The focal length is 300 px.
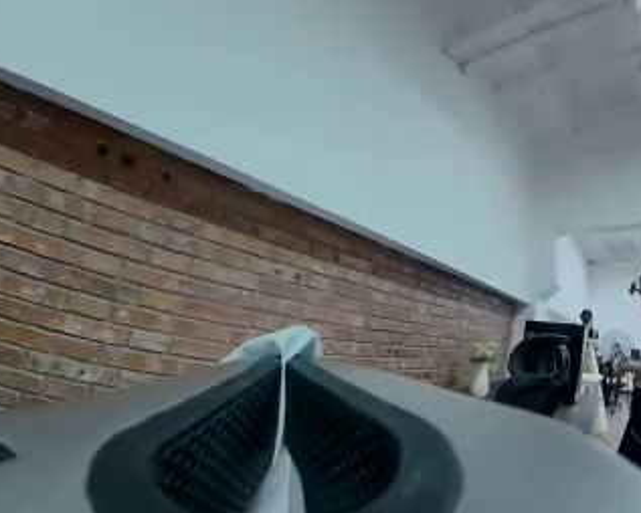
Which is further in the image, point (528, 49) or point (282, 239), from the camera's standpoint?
point (528, 49)

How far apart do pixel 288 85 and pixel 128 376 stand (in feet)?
3.228

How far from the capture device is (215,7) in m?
0.688

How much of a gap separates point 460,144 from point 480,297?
1082 millimetres

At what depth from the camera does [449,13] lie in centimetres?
155.3

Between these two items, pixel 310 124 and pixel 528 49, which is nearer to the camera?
pixel 310 124

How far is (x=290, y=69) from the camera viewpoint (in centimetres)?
86.8

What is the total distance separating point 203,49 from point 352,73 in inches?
23.96

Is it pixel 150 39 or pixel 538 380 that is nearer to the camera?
pixel 150 39

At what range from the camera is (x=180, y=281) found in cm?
81.6

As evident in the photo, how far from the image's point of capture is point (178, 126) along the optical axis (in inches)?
26.01

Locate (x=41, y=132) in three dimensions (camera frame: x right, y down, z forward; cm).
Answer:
(-70.5, -29.1, 54.4)

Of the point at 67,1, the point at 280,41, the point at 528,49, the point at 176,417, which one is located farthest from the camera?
the point at 528,49

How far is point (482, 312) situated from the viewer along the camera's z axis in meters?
2.092

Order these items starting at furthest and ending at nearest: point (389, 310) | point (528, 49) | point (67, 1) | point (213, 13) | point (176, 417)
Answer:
point (528, 49), point (389, 310), point (213, 13), point (67, 1), point (176, 417)

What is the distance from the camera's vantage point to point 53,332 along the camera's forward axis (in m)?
0.601

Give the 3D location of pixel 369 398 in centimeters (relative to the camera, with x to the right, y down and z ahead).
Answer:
(1.4, 4.2, 8.7)

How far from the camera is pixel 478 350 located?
1.667 metres

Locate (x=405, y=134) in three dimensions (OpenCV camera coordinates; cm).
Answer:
(38.7, -53.3, 126.6)

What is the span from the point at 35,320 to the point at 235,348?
567 millimetres

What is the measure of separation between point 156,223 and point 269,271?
394 mm

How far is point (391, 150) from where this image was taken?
119.4 cm

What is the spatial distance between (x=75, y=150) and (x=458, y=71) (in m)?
2.093
